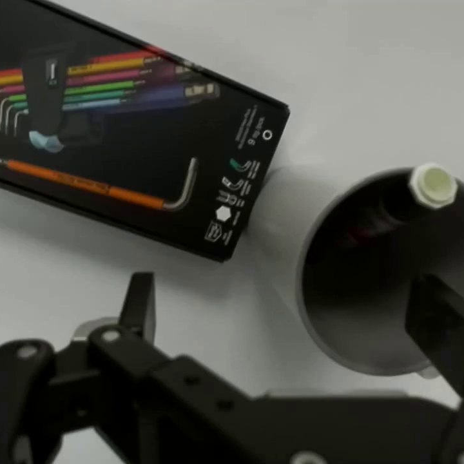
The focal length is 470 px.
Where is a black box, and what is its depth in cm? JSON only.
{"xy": [84, 129], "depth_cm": 24.4}
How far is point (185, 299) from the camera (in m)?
0.31
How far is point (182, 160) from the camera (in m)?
0.25
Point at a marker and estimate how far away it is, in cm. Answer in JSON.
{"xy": [425, 187], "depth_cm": 16.0}
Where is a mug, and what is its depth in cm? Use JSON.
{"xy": [290, 212], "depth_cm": 20.5}
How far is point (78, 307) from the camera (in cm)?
30.1
